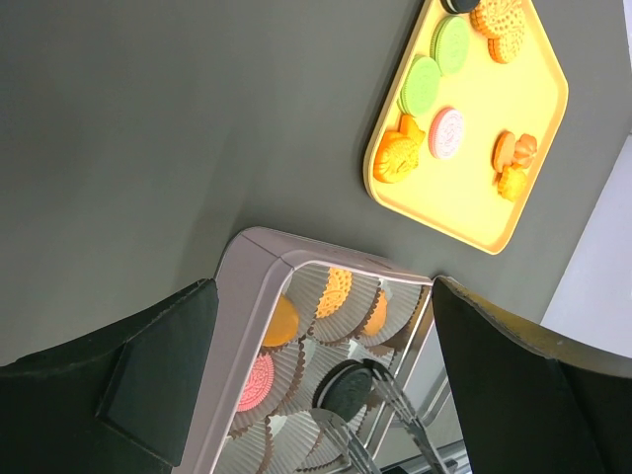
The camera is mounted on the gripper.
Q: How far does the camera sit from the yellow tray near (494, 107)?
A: 38.4 cm
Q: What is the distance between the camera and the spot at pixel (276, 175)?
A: 24.3 cm
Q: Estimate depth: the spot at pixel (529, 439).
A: 7.6 cm
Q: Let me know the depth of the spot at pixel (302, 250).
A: 22.4 cm
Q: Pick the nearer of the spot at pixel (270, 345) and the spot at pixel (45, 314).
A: the spot at pixel (45, 314)
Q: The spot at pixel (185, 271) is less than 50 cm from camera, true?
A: yes
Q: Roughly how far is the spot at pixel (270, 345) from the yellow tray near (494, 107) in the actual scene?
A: 32.1 cm
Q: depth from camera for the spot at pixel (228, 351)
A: 21.1 cm
